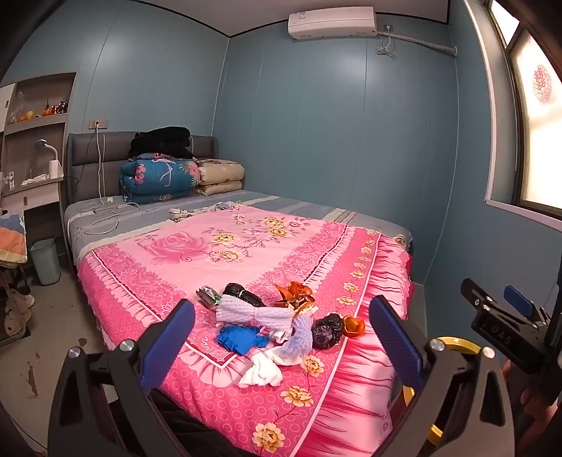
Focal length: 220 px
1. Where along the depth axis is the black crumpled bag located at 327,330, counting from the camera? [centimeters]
The black crumpled bag located at 327,330 sits about 41.1 cm away.
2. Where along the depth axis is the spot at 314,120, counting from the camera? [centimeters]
The spot at 314,120 sits about 183.9 cm away.
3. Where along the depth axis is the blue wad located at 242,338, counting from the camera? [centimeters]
The blue wad located at 242,338 sits about 39.2 cm away.
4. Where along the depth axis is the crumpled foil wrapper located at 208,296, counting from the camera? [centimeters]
The crumpled foil wrapper located at 208,296 sits about 49.2 cm away.
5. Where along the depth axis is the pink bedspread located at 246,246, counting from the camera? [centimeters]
The pink bedspread located at 246,246 sits about 89.6 cm away.
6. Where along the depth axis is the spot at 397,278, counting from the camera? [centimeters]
The spot at 397,278 sits about 71.0 cm away.
